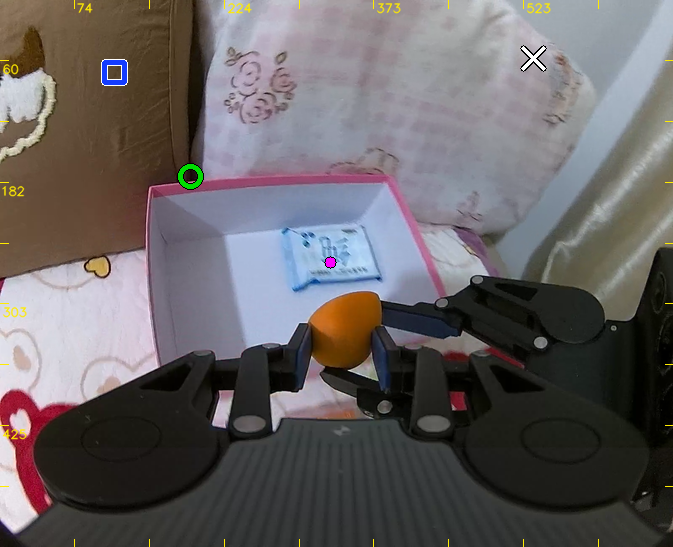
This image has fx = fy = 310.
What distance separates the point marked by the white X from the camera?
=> Roughly 11.1 inches from the viewpoint.
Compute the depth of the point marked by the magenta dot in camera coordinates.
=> Around 15.7 inches.
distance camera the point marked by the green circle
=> Approximately 13.7 inches.
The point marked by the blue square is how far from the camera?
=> 6.9 inches.
